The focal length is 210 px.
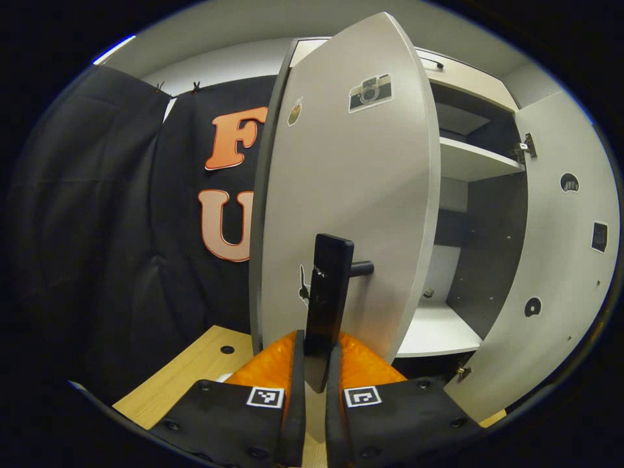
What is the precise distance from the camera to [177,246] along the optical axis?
201 mm

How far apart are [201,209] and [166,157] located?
0.311ft

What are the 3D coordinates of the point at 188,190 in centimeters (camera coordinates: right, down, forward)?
(-12.9, -5.2, 18.7)

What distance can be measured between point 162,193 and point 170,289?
0.137 metres

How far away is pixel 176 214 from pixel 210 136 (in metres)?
0.102

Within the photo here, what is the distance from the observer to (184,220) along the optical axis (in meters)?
0.194

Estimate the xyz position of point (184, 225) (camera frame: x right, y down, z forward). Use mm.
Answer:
(-138, -11, 195)

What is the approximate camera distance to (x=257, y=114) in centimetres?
16.1

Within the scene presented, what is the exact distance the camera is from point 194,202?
18.8 cm

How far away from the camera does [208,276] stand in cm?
20.1

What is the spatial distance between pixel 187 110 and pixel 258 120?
0.345 ft

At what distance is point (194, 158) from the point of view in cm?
18.0

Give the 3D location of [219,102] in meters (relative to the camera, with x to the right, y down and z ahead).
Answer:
(-0.098, -0.159, 0.162)

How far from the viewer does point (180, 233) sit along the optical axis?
0.649ft

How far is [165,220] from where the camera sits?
198mm

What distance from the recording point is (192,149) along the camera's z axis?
7.00 inches
